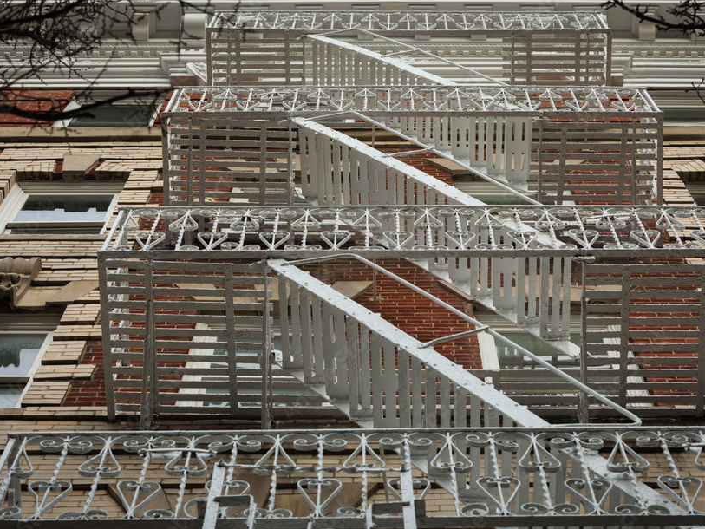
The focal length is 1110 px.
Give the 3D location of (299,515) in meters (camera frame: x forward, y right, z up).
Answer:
(10.82, -0.52, -2.45)

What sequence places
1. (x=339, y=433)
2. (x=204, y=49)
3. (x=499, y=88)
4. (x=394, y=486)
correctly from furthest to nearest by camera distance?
(x=204, y=49)
(x=499, y=88)
(x=394, y=486)
(x=339, y=433)

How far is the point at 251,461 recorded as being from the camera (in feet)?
38.1

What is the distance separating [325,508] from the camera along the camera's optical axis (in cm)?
1109

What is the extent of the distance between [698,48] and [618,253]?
42.4 ft

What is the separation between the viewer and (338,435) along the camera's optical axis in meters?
8.83

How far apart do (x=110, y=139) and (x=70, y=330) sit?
585cm

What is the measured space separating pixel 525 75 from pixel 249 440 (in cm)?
1073

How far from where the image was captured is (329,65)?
17647 mm

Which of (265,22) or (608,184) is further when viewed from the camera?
(265,22)

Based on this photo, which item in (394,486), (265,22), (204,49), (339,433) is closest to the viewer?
(339,433)

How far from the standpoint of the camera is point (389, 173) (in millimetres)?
13697

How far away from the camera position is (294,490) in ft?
37.0

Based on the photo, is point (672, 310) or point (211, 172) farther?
point (211, 172)

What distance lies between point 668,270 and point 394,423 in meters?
3.40

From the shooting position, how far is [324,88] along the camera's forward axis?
49.7 ft

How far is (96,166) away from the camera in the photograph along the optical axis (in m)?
18.3

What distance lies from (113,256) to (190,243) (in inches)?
103

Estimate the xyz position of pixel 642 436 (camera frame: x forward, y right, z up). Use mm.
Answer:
(8877, 2343, -1388)

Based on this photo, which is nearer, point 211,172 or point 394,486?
point 394,486

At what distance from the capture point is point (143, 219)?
16219 millimetres

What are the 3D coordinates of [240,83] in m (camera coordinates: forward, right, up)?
(18.13, -1.83, 2.96)

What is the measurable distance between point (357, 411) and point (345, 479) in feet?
3.28
